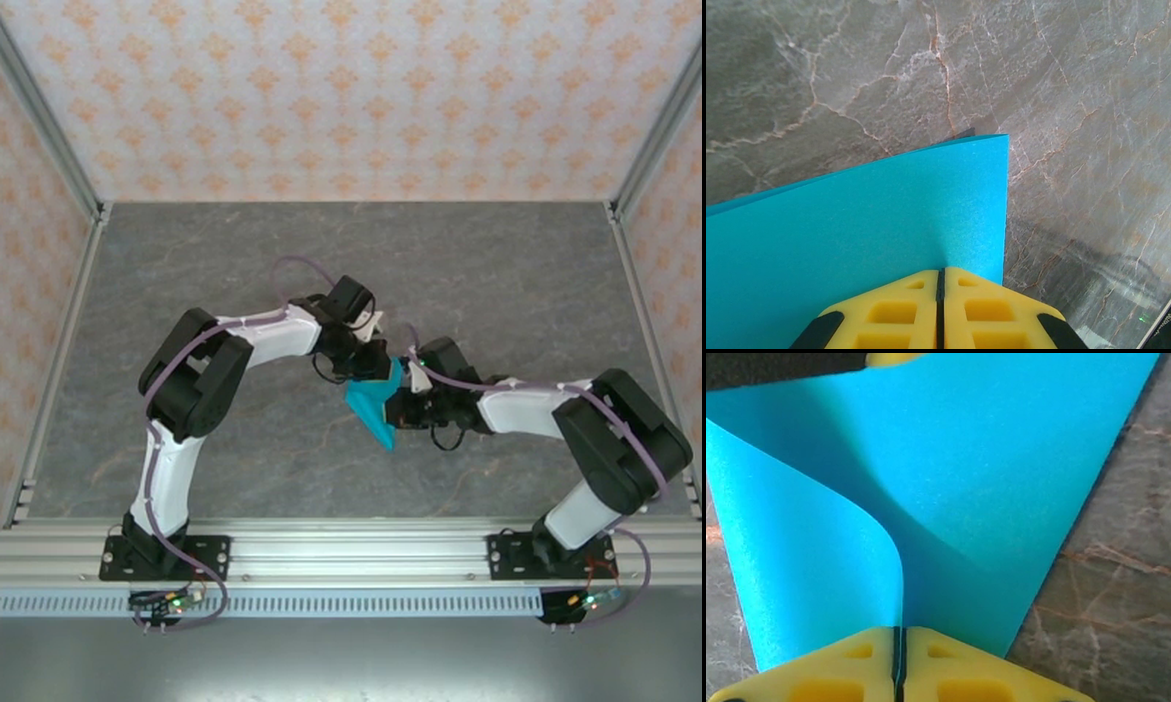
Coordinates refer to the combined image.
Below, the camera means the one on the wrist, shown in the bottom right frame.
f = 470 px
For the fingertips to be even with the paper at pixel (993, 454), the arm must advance 0.6cm.
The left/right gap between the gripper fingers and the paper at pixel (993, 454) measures 1.5cm to the right.
